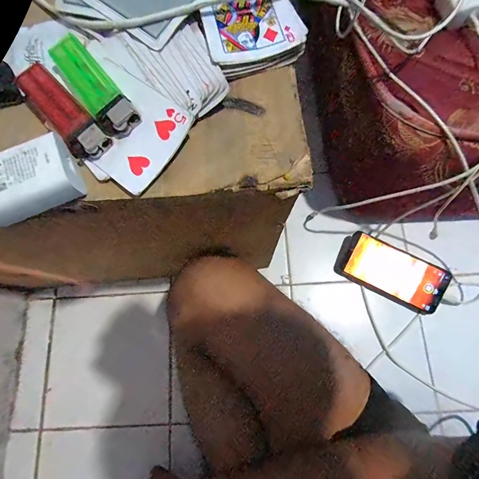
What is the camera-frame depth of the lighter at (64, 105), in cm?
19.8
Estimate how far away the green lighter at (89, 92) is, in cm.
19.9
